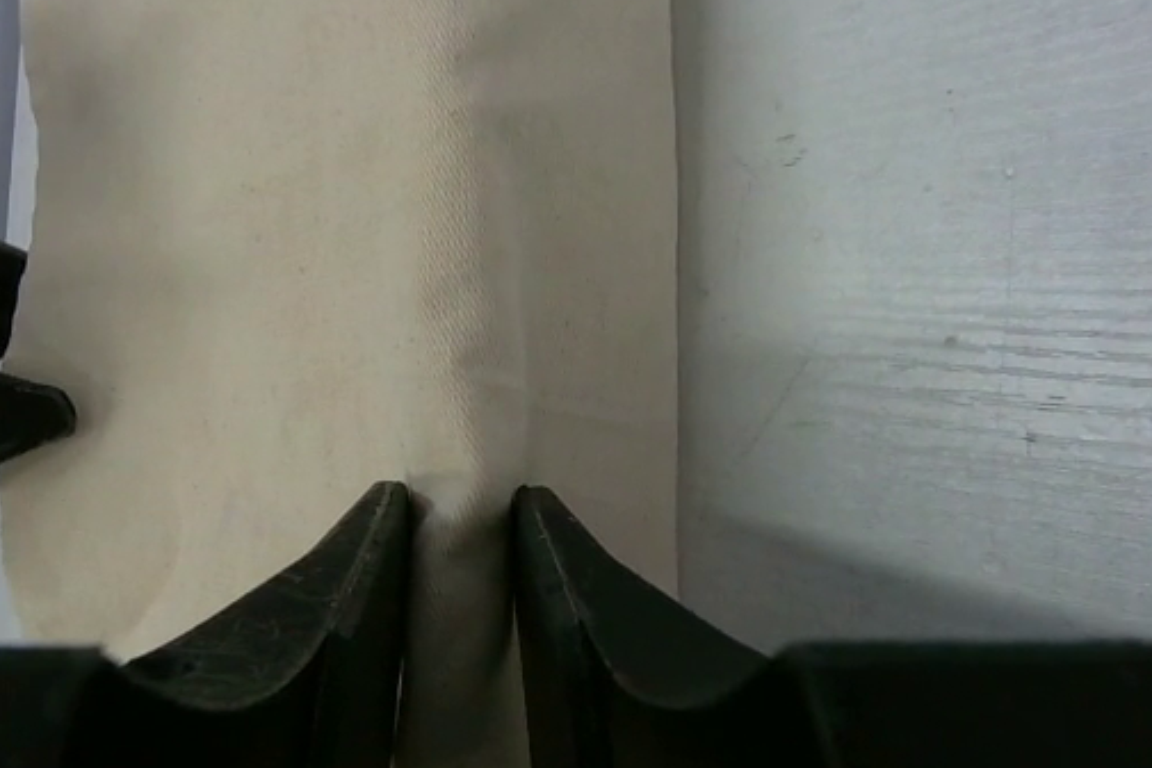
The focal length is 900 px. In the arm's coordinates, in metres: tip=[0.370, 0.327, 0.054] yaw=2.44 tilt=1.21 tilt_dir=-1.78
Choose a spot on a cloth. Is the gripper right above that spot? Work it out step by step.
Cloth: pixel (461, 520)
Where the gripper would land: (611, 490)
Gap right in the picture ~ 0.013 m, ignoring height (the point only appears left of the landing spot because of the viewpoint)
Gap up in the picture ~ -0.003 m
Picture right, in the arm's axes = (cos(yaw), sin(yaw)) = (cos(2.44), sin(2.44)) = (-0.764, 0.645)
Picture up, in the arm's axes = (-sin(yaw), cos(yaw)) = (-0.645, -0.764)
Move = gap right * picture right + gap up * picture up = 0.013 * (-0.764, 0.645) + (-0.003) * (-0.645, -0.764) = (-0.008, 0.011) m
New position = tip + move = (0.370, 0.327) + (-0.008, 0.011) = (0.362, 0.338) m
Length of the move = sqrt((-0.008)**2 + 0.011**2) = 0.014 m
Lined up (within 0.02 m)? 0.014 < 0.02, so yes
